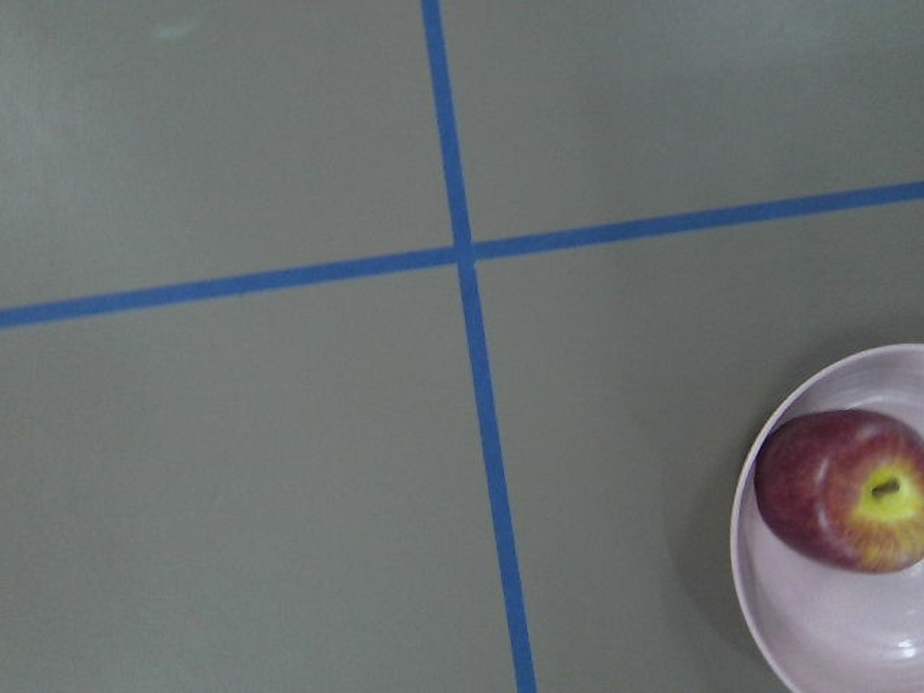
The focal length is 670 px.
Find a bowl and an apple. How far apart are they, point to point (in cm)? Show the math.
Bowl: at (835, 631), depth ≈ 35.6 cm
Apple: at (839, 475), depth ≈ 30.1 cm
Gap across the image ≈ 9.8 cm
Depth gap = 35.6 - 30.1 = 5.5 cm
Straight-line distance = √(gap across the image² + depth gap²) = √(9.8² + 5.5²) = 11.2 cm
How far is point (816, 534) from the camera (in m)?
0.303
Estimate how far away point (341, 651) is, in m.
0.350
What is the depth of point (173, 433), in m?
0.354
